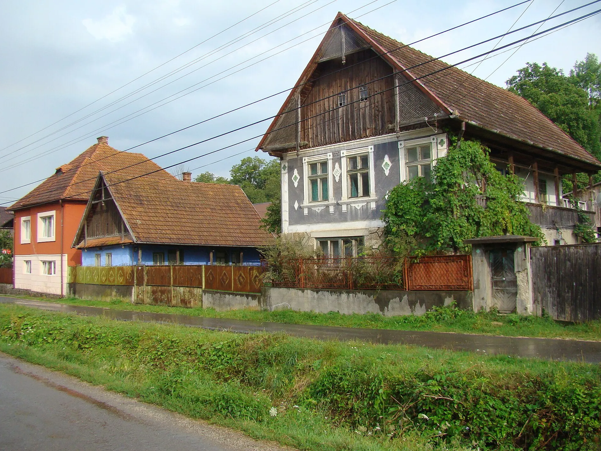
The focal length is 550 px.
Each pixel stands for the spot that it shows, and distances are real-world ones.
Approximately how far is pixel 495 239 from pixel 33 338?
1268 cm

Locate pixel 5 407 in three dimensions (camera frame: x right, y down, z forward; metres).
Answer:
(-4.69, 2.88, 8.67)

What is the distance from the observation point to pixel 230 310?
21.2m

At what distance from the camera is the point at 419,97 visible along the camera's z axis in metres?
18.5

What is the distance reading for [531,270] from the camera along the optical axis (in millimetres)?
15005

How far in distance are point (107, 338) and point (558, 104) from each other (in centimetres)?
3688

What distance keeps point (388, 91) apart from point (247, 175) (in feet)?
189

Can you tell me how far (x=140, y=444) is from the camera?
6828mm

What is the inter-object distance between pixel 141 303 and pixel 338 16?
1598 cm

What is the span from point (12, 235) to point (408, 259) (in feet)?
139

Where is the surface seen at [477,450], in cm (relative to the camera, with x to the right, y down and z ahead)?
(209, 265, 651)

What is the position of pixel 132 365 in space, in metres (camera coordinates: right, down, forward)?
(-3.45, 2.88, 11.26)

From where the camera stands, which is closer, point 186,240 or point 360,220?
point 360,220

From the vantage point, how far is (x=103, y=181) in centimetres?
3015

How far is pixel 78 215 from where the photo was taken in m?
34.6

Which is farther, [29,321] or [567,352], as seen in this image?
[29,321]

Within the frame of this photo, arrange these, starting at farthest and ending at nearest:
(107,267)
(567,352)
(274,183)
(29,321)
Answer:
(274,183) > (107,267) > (29,321) > (567,352)

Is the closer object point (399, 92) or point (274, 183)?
point (399, 92)

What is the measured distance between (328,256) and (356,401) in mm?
13242

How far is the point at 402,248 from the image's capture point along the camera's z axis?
1720 cm

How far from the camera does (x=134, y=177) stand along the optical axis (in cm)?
2885

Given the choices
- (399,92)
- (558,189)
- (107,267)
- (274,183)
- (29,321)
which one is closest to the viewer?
(29,321)

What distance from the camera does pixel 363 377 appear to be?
798 cm
